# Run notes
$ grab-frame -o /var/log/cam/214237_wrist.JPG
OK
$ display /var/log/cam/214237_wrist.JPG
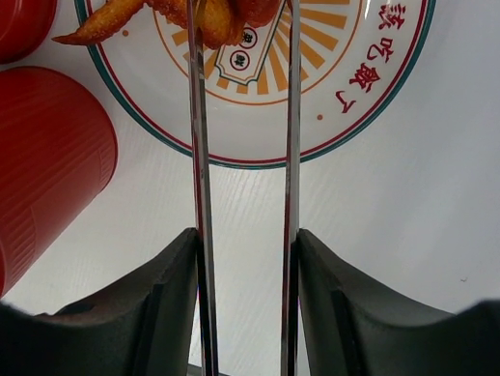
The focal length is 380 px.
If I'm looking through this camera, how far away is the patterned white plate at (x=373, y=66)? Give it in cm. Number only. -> 22.7
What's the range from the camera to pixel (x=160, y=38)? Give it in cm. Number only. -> 23.4
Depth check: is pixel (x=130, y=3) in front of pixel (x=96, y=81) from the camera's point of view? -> Yep
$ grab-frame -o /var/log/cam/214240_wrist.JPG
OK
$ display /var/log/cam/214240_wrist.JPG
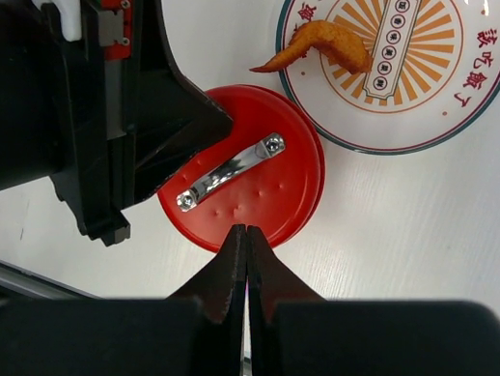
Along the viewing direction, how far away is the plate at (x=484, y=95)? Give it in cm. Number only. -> 31.6
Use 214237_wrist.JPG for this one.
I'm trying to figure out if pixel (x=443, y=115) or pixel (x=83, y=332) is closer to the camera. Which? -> pixel (x=83, y=332)
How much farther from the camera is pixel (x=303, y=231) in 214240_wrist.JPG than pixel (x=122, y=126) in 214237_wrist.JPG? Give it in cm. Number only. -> 11.3
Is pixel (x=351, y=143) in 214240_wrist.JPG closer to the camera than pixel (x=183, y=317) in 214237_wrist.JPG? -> Nope
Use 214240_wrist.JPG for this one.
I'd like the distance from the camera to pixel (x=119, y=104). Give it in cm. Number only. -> 11.6
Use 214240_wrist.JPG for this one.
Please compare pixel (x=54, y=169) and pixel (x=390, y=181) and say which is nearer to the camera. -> pixel (x=54, y=169)
